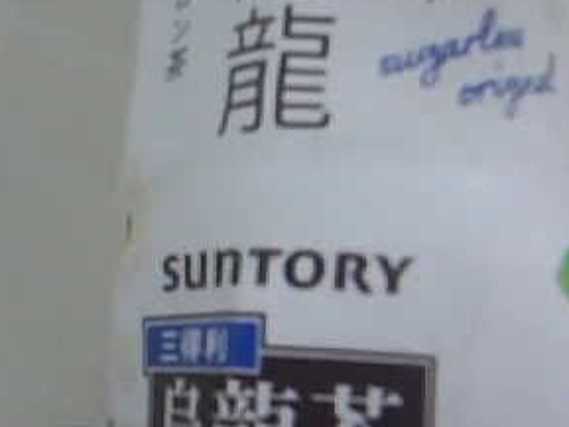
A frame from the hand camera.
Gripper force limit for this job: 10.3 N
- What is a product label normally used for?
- It identifies a product and gives information about it.
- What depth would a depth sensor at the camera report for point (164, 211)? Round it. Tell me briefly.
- Roughly 10 cm from the viewpoint.
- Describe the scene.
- A close, slightly blurry view shows a mostly white drink label with the word SUNTORY in dark letters. There are large East Asian characters above and below it, a small blue box with white characters, and blue handwritten-style text at the upper right. A plain greyish area fills the left side.
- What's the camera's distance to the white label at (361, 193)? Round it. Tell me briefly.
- About 9 cm.
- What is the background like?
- It is a plain, greyish surface with no clear detail.
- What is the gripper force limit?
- 10.3 N
